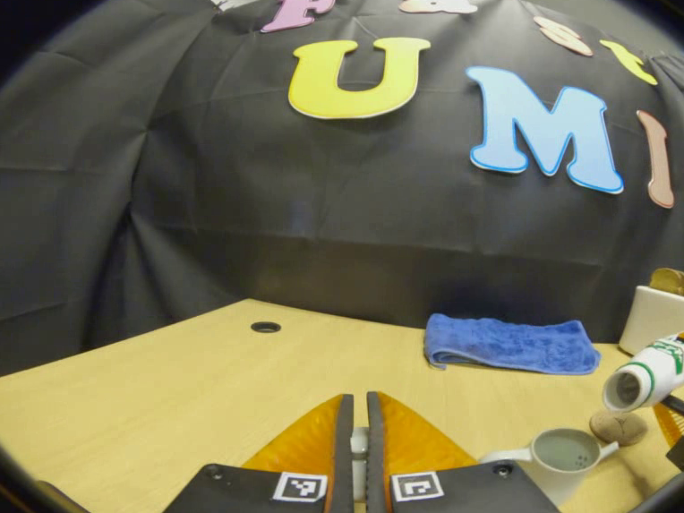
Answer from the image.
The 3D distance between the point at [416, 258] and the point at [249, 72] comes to 72 centimetres.
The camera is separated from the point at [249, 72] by 61 centimetres.
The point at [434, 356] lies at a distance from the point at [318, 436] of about 38 centimetres.
